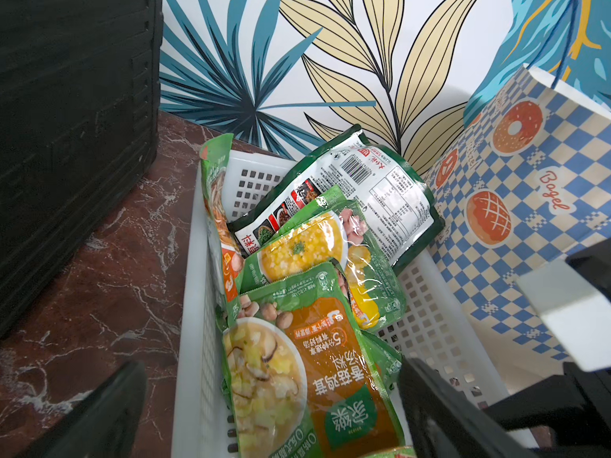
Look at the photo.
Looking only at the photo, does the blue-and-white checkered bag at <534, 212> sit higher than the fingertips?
yes
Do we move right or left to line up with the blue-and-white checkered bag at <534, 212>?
right
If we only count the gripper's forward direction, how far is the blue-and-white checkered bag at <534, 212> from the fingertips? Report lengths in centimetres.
14.0 centimetres
